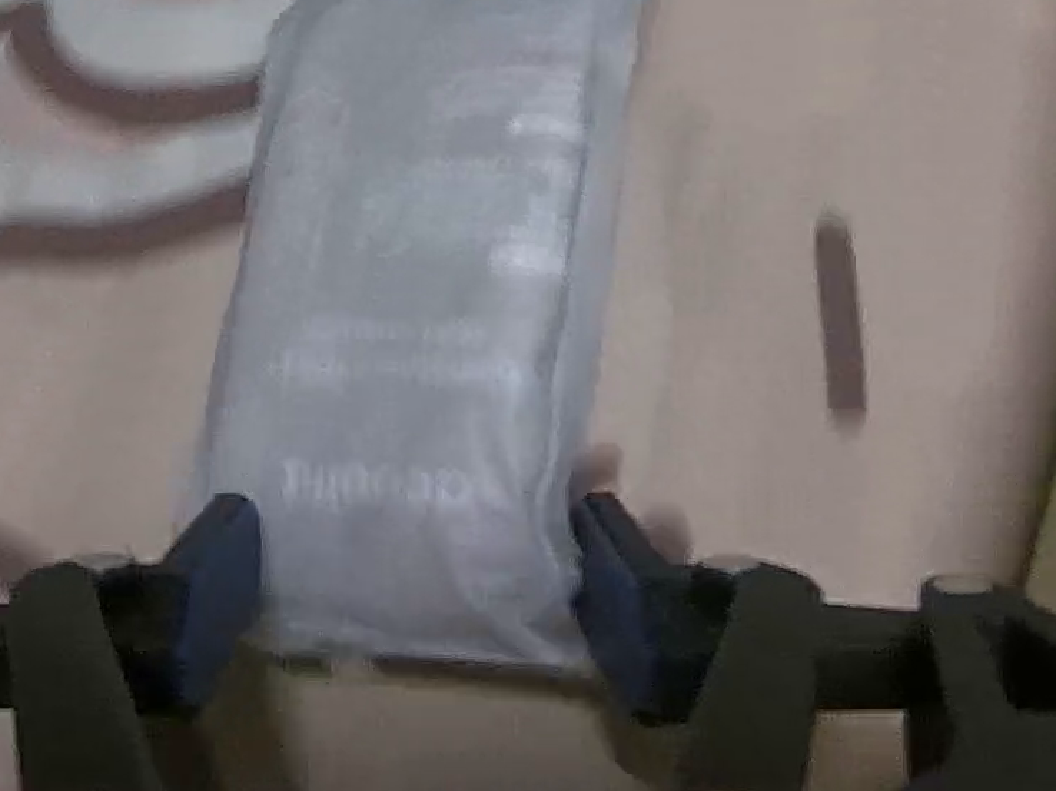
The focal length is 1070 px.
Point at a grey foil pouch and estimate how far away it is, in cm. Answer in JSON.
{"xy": [401, 389], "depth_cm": 14.5}
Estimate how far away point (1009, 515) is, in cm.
15.1
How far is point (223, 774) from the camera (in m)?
0.163
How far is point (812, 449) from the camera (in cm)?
16.4
